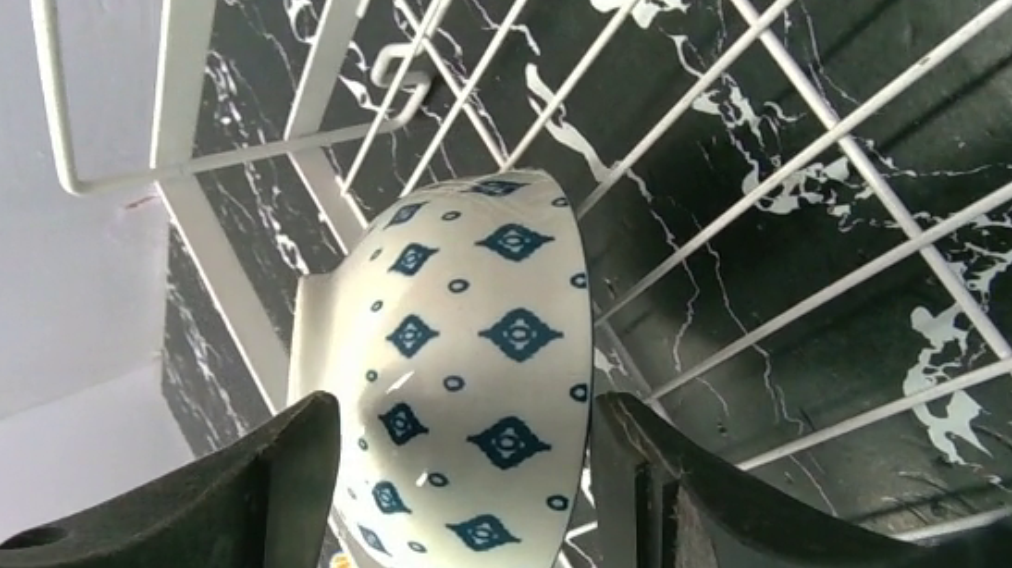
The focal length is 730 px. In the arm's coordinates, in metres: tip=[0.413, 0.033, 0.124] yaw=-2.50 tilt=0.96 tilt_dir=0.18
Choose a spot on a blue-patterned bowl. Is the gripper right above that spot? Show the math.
Blue-patterned bowl: at (448, 335)
Where the gripper would land: (464, 405)
Gap right in the picture ≈ -0.002 m
Gap up in the picture ≈ 0.017 m
Picture right, in the arm's axes = (cos(yaw), sin(yaw)) = (cos(-2.50), sin(-2.50)) = (-0.801, -0.598)
Picture up, in the arm's axes = (-sin(yaw), cos(yaw)) = (0.598, -0.801)
Move = gap right * picture right + gap up * picture up = -0.002 * (-0.801, -0.598) + 0.017 * (0.598, -0.801) = (0.012, -0.012) m
Target = tip + move = (0.413, 0.033) + (0.012, -0.012) = (0.425, 0.021) m
Distance to move = sqrt(0.012^2 + (-0.012)^2) = 0.017 m
Lined up (within 0.02 m)? 0.017 < 0.02, so yes
